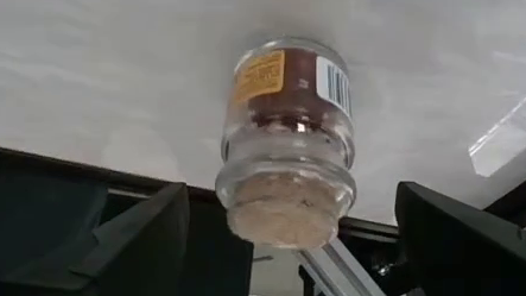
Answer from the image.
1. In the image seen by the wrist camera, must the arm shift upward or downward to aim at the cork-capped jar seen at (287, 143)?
up
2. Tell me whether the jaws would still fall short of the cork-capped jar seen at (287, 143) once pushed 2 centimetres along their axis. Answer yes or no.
No
